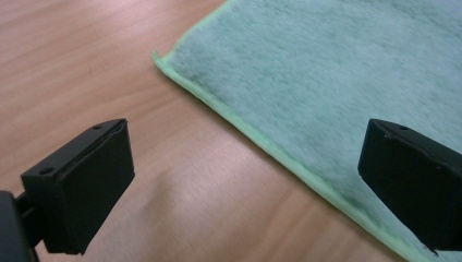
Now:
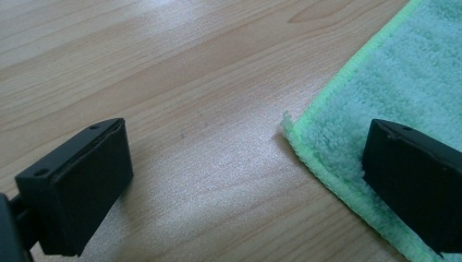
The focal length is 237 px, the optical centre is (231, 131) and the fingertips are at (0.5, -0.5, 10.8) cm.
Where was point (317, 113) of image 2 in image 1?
[181, 46]
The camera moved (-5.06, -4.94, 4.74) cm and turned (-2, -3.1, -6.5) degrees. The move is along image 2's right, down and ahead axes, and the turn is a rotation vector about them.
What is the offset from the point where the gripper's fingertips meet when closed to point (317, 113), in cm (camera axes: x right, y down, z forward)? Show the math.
Match in image 1: (181, 46)
Lens distortion: small
With the camera's turn undone = (181, 46) rotated by (2, 3.1, 6.5) degrees = (204, 33)
Parallax in x = 204 - 317 = -113 px
Pixels from centre = 204 - 231 = -27 px
Depth = (focal length · move right - pixels from centre · move ahead) / parallax = (237 · (-5.06) - (-27) · 4.74) / (-113) = (-1199.22 - (-127.98)) / (-113) = -1071.24 / (-113) = 9.5 cm
Right of the camera = (x - centre x) · depth / focal length = (317 - 231) · 9.5 / 237 = 3.4 cm
Down from the camera = (y - centre y) · depth / focal length = (113 - 131) · 9.5 / 237 = -0.7 cm
Offset = (right, down, depth) - fingertips = (3.4, -0.7, 9.5) - (0.5, -0.5, 10.8) = (2.9, -0.2, -1.3) cm
Between the fingers? maybe
